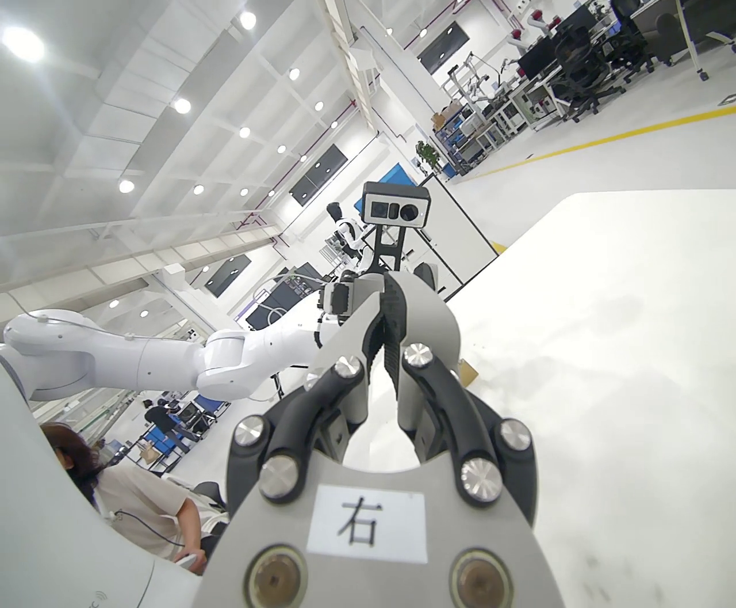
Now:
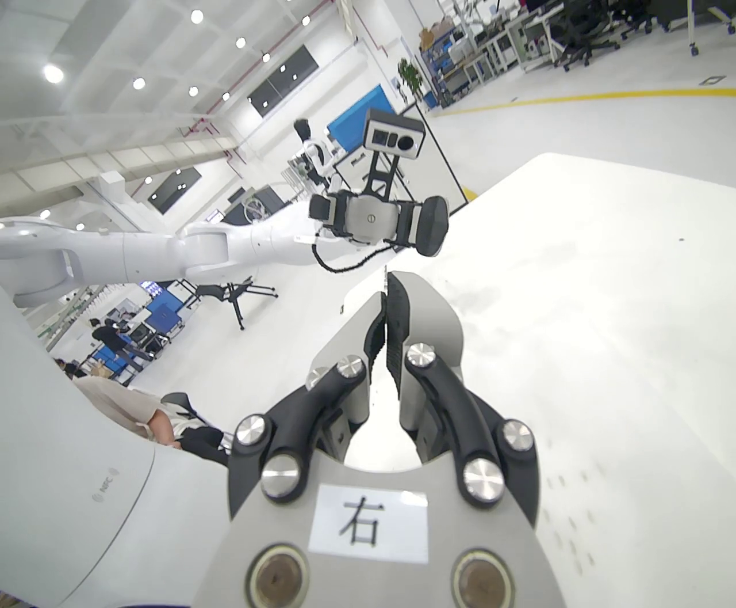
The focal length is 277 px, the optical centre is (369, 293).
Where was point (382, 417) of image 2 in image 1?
hidden
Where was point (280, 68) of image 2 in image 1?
[315, 165]
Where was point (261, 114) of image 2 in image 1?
[301, 204]
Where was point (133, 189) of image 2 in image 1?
[192, 278]
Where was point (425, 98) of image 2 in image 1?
[444, 169]
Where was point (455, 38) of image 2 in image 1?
[464, 116]
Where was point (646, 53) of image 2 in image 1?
[657, 90]
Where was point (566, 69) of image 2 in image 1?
[575, 120]
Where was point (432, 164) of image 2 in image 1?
[458, 226]
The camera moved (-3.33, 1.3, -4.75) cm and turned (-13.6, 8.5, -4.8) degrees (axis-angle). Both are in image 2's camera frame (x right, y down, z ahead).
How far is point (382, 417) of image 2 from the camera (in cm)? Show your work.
Match in image 1: hidden, so can't triangulate
Estimated depth: about 37.3 cm
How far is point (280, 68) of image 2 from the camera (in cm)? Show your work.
Match in image 1: (315, 165)
Lens distortion: too large to triangulate
Estimated depth: about 575.0 cm
